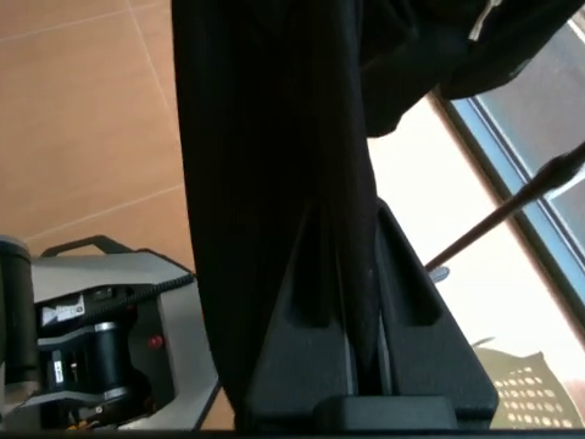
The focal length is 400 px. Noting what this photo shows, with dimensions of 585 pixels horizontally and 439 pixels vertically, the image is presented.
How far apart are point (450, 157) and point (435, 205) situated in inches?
7.69

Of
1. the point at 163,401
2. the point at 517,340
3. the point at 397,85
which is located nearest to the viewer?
the point at 397,85

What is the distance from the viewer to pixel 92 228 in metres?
1.188

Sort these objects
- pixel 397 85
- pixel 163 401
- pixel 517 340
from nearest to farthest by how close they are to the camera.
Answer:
pixel 397 85
pixel 163 401
pixel 517 340

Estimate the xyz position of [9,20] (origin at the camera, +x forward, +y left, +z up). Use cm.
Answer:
(144.9, 101.2, 71.4)

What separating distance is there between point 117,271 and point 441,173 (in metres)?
1.030

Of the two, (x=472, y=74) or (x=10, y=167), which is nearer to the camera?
(x=472, y=74)

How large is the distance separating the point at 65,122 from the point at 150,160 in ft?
1.039

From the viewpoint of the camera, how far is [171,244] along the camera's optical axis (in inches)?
46.43

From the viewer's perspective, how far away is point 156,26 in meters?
1.465

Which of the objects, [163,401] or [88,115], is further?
[88,115]

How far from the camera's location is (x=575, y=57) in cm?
104.0

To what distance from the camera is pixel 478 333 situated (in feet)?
3.744

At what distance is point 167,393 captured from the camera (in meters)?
0.866

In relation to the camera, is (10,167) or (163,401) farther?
(10,167)

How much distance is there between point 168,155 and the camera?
4.200 feet

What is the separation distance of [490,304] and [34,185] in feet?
4.721

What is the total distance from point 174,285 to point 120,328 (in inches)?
6.38

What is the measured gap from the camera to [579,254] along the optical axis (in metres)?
1.200

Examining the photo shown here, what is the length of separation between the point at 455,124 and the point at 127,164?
44.12 inches

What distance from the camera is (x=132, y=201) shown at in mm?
1221

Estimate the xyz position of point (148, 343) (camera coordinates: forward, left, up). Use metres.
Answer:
(0.896, 0.323, -0.278)

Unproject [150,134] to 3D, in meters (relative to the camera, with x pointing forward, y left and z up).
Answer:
(1.304, 0.461, 0.276)
